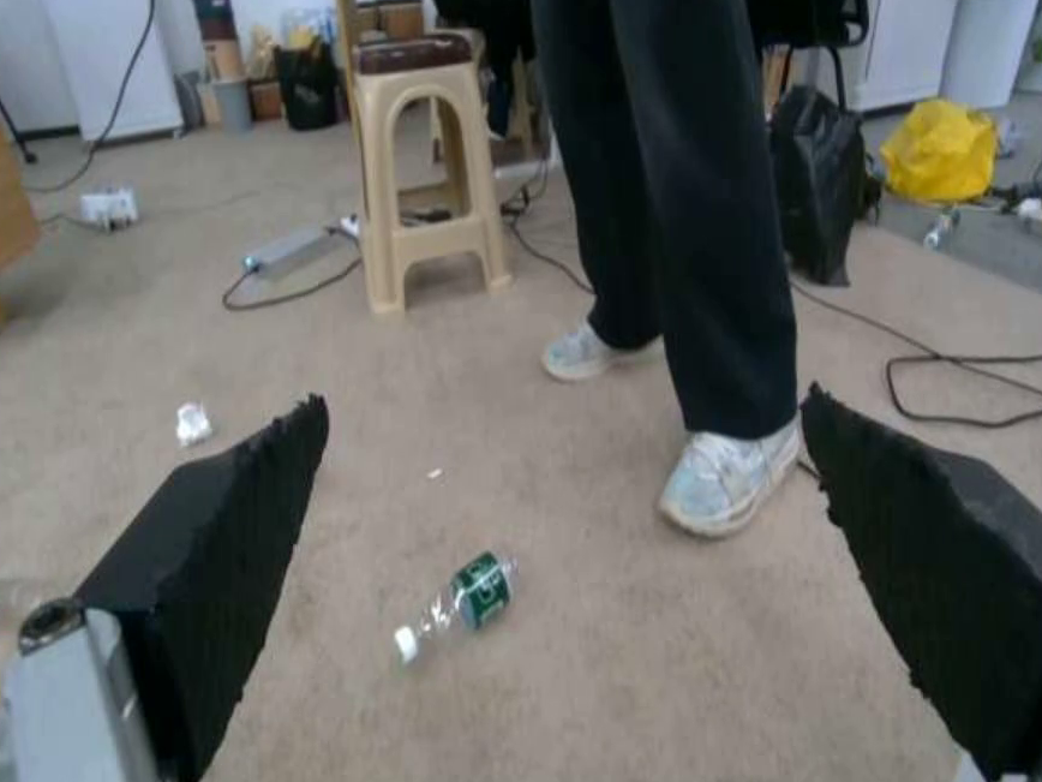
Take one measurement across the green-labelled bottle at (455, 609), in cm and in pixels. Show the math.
Actual size ~ 6.6 cm
Opposite edges: (440, 592), (473, 629)
Size in the image = sqrt((473 - 440)**2 + (629 - 592)**2) = 50 px
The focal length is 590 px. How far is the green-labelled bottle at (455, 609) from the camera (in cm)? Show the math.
Distance = focal length * actual size / size in the image = 590 * 6.6 / 50 = 77.9 cm
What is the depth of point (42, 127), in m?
3.69
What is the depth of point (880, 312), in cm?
134.3
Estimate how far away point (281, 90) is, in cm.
358.6
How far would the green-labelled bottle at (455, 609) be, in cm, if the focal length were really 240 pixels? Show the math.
Distance = focal length * actual size / size in the image = 240 * 6.6 / 50 = 31.7 cm
